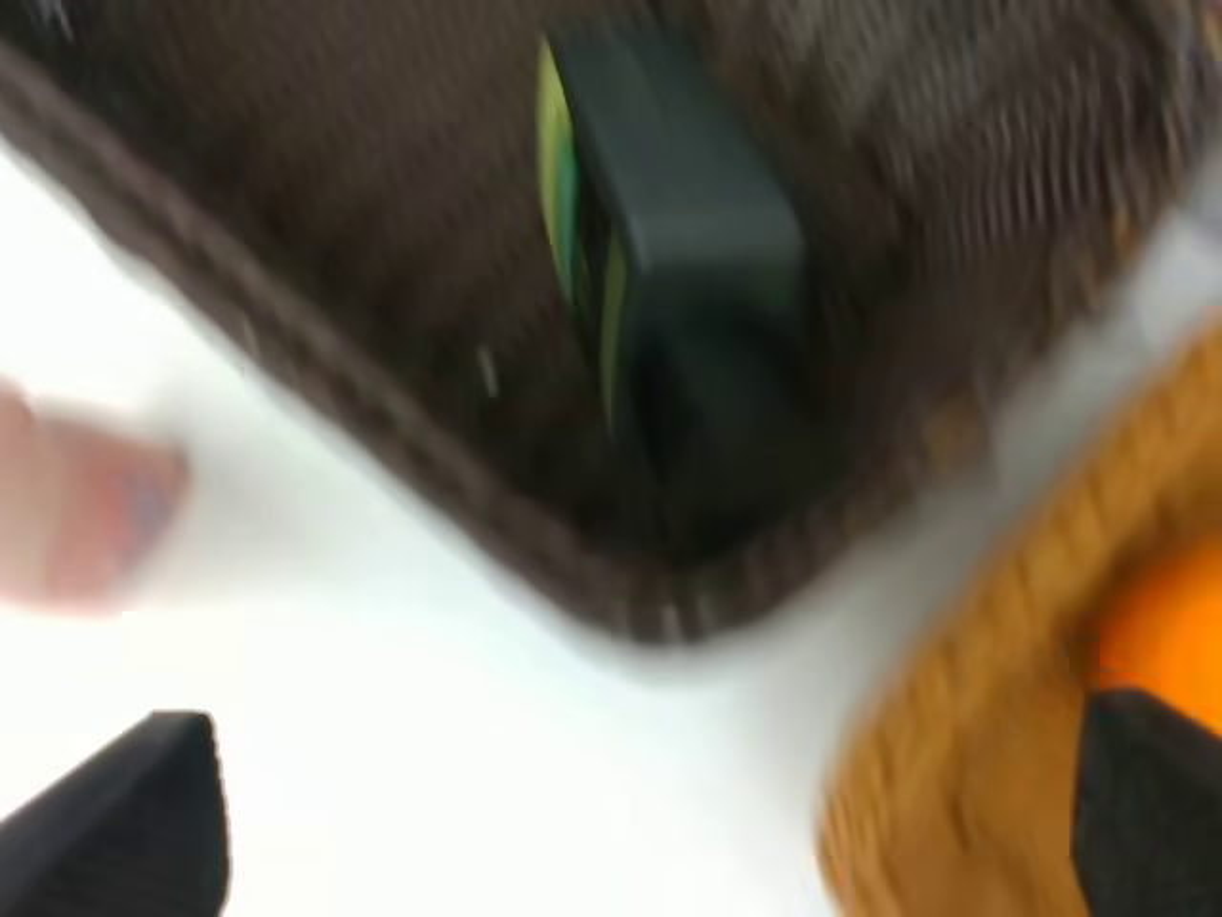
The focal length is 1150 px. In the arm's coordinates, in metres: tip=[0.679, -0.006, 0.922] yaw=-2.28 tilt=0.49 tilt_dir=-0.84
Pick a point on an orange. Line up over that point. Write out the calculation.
Orange: at (1159, 629)
Going straight down, the gripper lands at: (578, 649)
Offset right in the image ≈ 0.123 m
Offset up in the image ≈ 0.008 m
Image right, in the arm's axes = (cos(yaw), sin(yaw)) = (cos(-2.28), sin(-2.28)) = (-0.651, -0.759)
Image up, in the arm's axes = (-sin(yaw), cos(yaw)) = (0.759, -0.651)
Move = offset right × image right + offset up × image up = 0.123 × (-0.651, -0.759) + 0.008 × (0.759, -0.651) = (-0.074, -0.099) m
Target = tip + move = (0.679, -0.006) + (-0.074, -0.099) = (0.605, -0.105) m
Distance to move = √((-0.074)² + (-0.099)²) = 0.124 m
Lined up to begin with (within 0.02 m)? 0.124 ≥ 0.02, so no
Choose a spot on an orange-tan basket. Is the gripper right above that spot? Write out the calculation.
Orange-tan basket: at (948, 820)
Going straight down, the gripper lands at: (578, 649)
Offset right in the image ≈ 0.091 m
Offset up in the image ≈ -0.042 m
Image right, in the arm's axes = (cos(yaw), sin(yaw)) = (cos(-2.28), sin(-2.28)) = (-0.651, -0.759)
Image up, in the arm's axes = (-sin(yaw), cos(yaw)) = (0.759, -0.651)
Move = offset right × image right + offset up × image up = 0.091 × (-0.651, -0.759) + (-0.042) × (0.759, -0.651) = (-0.091, -0.042) m
Target = tip + move = (0.679, -0.006) + (-0.091, -0.042) = (0.588, -0.048) m
Distance to move = √((-0.091)² + (-0.042)²) = 0.100 m
Lined up (within 0.02 m)? 0.100 ≥ 0.02, so no
